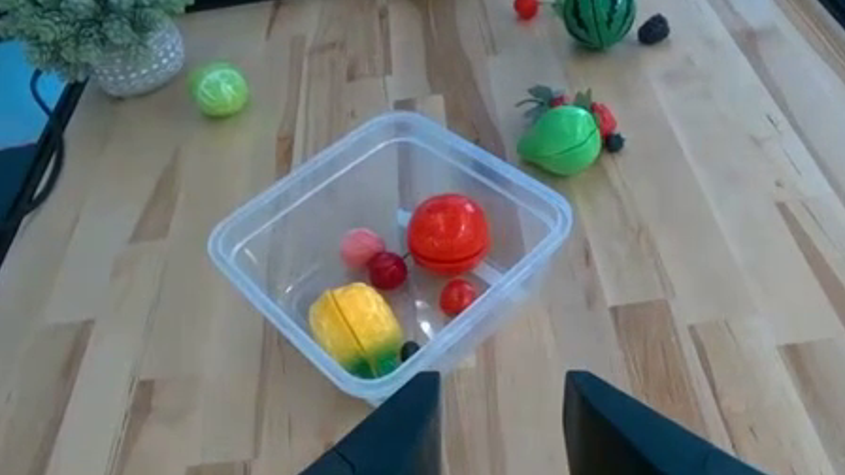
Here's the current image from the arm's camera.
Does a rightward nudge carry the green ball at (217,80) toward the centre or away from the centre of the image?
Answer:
Toward the centre.
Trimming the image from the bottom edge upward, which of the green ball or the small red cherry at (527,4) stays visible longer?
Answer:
The small red cherry.
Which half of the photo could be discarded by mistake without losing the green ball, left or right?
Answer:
Right.
